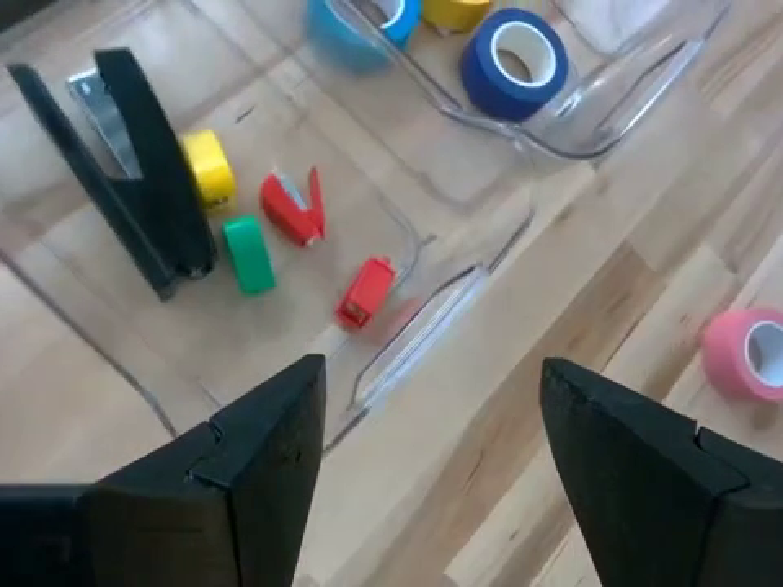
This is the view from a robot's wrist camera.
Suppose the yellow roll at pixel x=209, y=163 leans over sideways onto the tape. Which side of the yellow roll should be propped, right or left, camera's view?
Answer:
right
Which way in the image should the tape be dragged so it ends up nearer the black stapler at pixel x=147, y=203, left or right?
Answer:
left
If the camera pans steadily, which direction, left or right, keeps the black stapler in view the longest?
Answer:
left
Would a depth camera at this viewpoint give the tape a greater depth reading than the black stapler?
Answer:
yes
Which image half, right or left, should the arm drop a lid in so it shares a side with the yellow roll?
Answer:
left
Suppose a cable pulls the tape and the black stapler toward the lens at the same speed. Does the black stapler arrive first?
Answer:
yes
